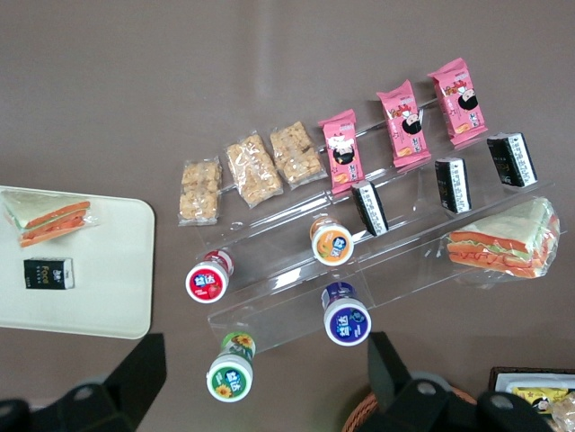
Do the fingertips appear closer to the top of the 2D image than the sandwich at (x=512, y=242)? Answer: No.
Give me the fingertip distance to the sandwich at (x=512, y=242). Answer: It's 347 millimetres.
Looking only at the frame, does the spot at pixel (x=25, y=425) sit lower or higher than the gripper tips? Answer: The spot at pixel (x=25, y=425) is lower in the frame.
